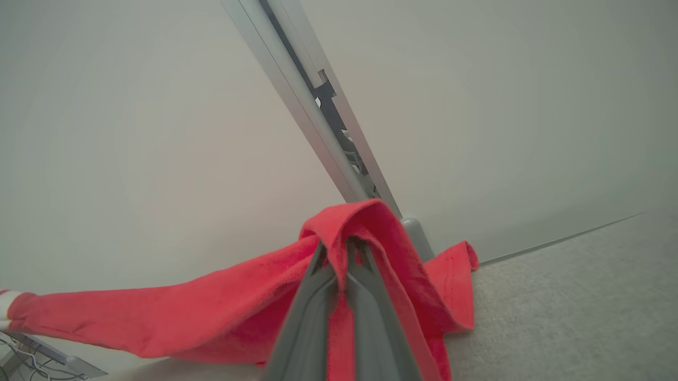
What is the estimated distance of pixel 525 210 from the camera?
1.285ft

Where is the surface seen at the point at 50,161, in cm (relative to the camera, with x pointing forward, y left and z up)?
(41.8, 48.3, 8.4)

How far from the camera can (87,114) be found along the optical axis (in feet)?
1.219

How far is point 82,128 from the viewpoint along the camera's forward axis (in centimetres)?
38.4

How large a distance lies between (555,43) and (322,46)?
0.853ft

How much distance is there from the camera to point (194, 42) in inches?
12.31

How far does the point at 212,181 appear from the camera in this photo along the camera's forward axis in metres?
0.414

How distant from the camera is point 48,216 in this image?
1.583 feet

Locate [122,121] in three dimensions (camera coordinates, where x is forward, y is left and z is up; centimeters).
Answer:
(37.4, 31.6, 13.1)

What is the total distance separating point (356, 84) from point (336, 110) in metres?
0.041

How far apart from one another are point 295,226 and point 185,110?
23.3 cm

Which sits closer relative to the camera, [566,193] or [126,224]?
[566,193]

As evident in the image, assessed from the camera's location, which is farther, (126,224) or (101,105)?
(126,224)

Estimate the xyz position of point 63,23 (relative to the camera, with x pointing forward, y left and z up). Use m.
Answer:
(0.308, 0.350, 0.241)

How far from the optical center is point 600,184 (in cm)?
35.4

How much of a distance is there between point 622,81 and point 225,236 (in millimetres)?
597

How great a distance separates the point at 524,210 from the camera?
0.393 metres

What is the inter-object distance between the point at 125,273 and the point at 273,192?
16.21 inches

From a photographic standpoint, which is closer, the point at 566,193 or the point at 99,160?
the point at 566,193

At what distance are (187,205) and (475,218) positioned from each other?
475mm

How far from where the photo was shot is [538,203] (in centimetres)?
38.4
